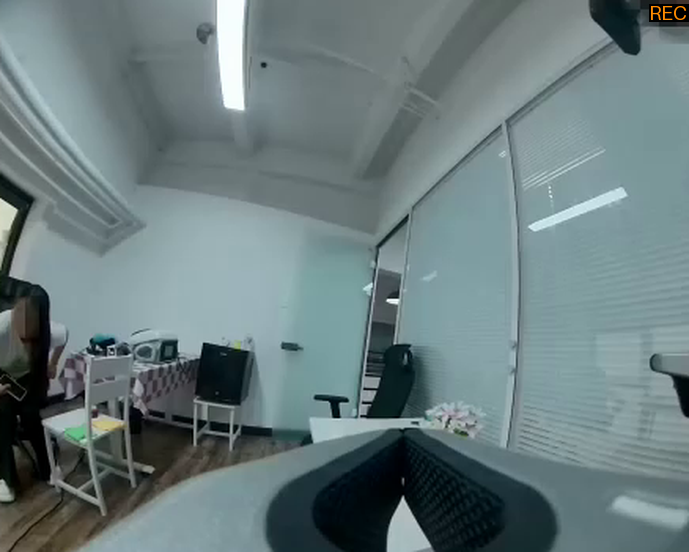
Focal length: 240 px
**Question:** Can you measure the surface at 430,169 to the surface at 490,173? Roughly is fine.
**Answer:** 35 in

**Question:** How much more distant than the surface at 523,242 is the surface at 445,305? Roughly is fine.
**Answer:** 18 in

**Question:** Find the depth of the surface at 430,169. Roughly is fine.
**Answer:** 76 in

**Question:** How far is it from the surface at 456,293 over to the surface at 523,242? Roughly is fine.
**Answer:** 19 in

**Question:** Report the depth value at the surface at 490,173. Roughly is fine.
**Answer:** 45 in

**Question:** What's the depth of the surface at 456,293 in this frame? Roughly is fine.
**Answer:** 47 in

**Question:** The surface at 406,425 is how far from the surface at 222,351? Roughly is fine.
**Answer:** 70 in

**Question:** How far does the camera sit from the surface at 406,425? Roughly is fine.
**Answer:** 38 in

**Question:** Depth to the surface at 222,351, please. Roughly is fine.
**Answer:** 81 in

